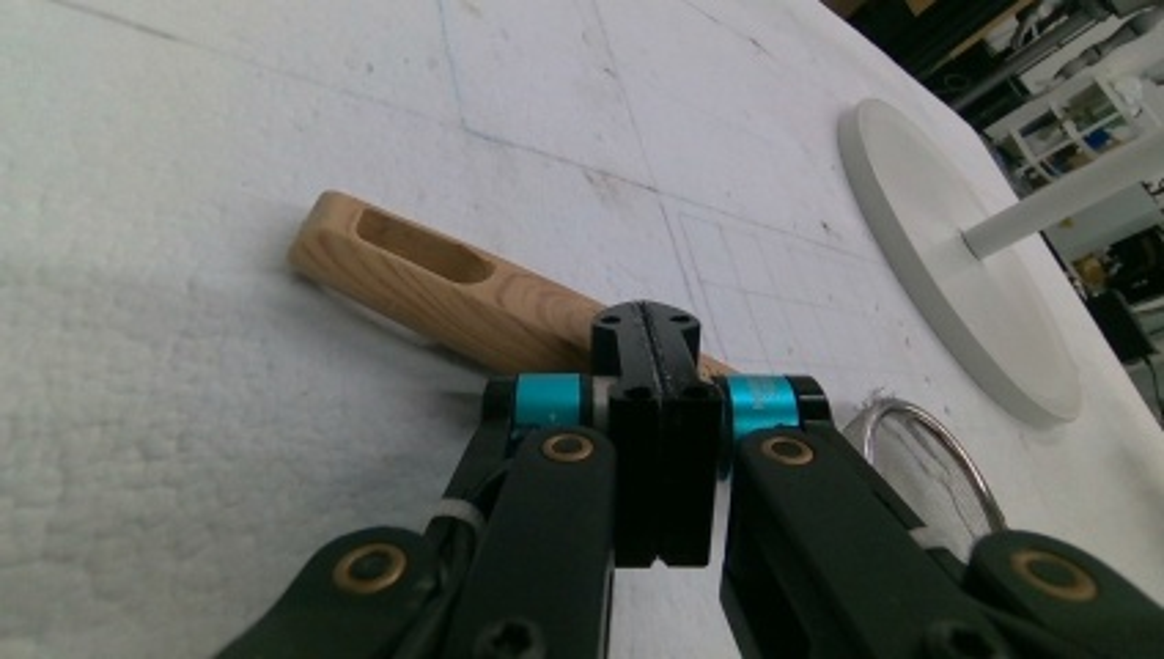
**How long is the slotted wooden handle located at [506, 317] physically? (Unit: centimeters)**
~5.0 cm.

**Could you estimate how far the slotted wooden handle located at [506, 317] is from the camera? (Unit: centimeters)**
~9.2 cm.

